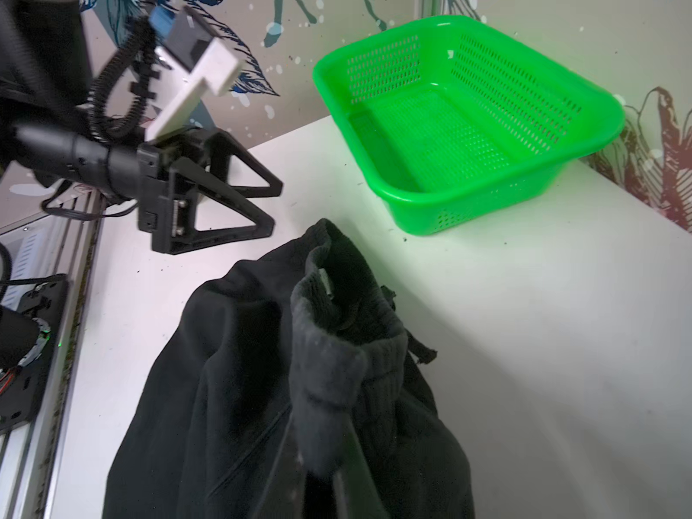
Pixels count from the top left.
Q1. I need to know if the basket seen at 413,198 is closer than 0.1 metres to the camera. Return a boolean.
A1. False

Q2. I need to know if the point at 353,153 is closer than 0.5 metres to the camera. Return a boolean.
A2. True

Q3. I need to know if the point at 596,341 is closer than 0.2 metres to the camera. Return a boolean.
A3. False

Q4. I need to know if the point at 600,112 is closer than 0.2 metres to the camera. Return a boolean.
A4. False

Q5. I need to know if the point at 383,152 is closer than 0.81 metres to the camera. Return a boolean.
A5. True

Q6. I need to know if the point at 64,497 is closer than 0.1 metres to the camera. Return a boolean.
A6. False

